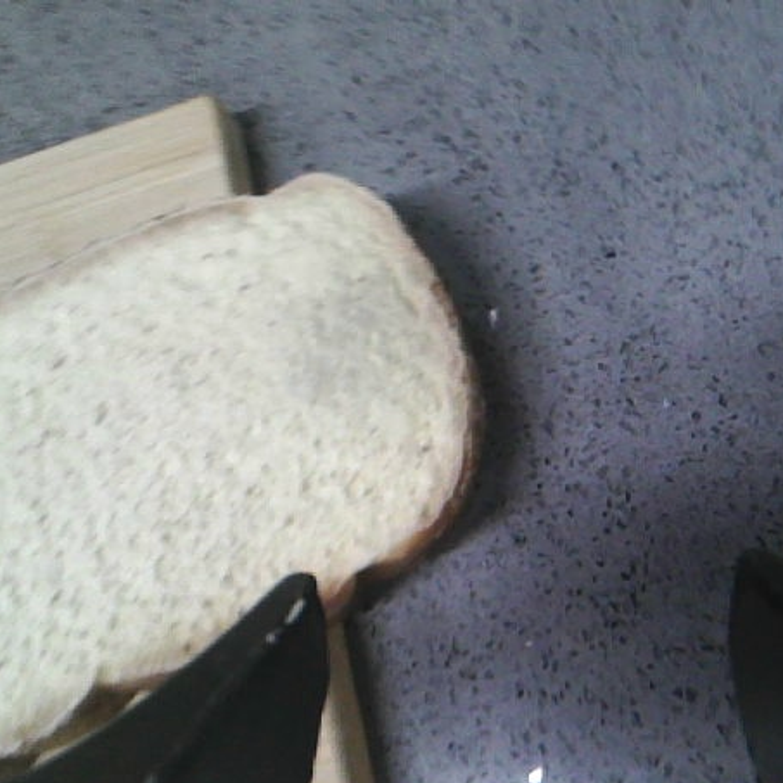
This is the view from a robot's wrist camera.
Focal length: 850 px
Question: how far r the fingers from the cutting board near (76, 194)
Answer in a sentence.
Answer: The straight-line distance between the gripper tips and the cutting board near (76, 194) is 205 mm.

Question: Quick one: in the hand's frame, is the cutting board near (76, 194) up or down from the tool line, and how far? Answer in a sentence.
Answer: The gripper's vertical error to the cutting board near (76, 194), expressed in its own frame, is 38 mm up.

